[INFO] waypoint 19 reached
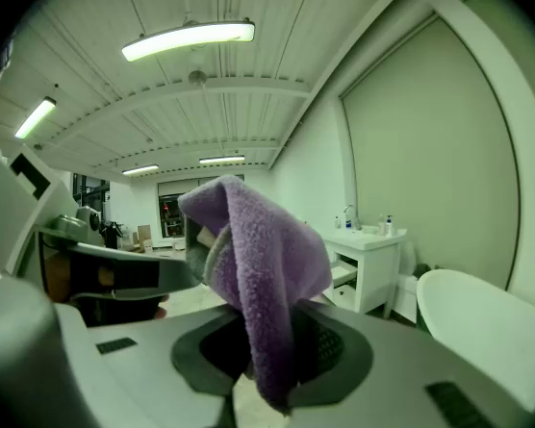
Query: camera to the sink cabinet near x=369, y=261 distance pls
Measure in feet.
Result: 2.6 feet.
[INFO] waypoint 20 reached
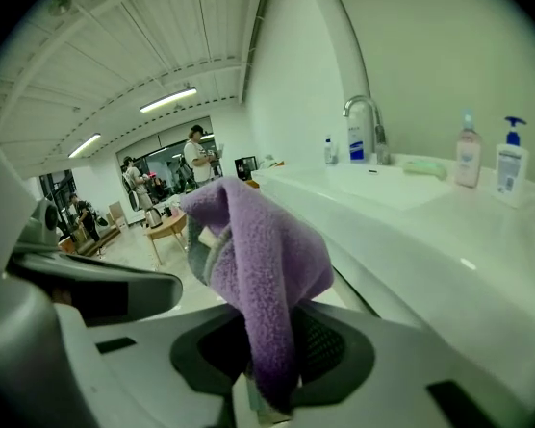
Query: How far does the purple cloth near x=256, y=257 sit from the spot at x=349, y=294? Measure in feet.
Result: 0.9 feet.
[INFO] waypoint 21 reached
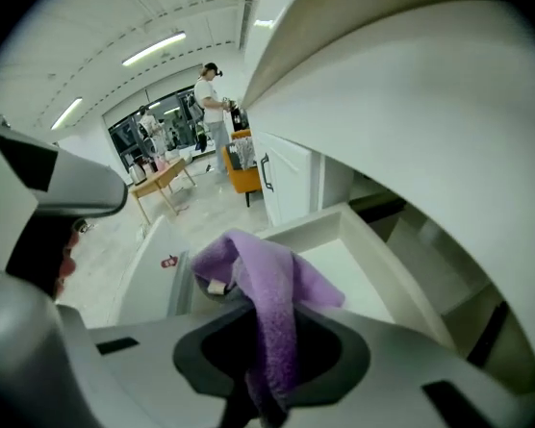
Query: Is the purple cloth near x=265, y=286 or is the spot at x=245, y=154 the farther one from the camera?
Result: The spot at x=245, y=154.
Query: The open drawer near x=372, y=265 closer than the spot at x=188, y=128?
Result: Yes.
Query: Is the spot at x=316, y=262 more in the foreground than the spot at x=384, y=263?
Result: No.
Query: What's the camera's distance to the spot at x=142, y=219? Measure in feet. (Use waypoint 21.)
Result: 5.4 feet.
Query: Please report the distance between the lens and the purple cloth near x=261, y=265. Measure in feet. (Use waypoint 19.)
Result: 0.2 feet.
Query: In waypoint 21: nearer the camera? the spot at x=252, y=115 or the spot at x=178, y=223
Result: The spot at x=252, y=115.
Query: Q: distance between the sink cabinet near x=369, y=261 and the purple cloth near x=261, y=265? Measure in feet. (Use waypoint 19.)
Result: 3.3 feet.
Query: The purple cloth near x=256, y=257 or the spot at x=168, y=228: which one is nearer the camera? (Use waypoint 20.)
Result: The purple cloth near x=256, y=257.
